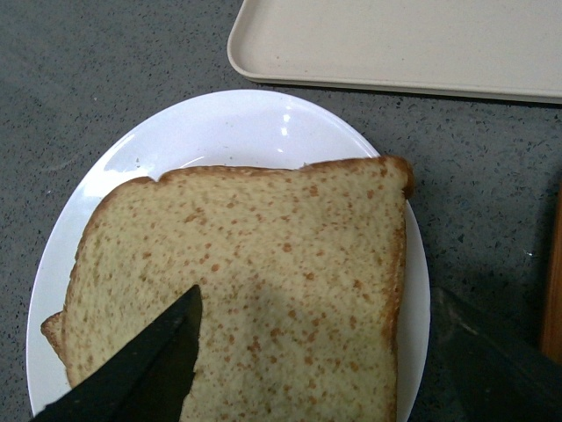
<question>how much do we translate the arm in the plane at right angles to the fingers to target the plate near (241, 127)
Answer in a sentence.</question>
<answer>Depth aside, aligning with the plate near (241, 127) needs a move of 0.031 meters to the left and 0.014 meters up.</answer>
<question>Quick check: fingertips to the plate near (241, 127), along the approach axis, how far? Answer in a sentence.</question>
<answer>The approach-axis offset between the TCP and the plate near (241, 127) is 0.120 meters.</answer>
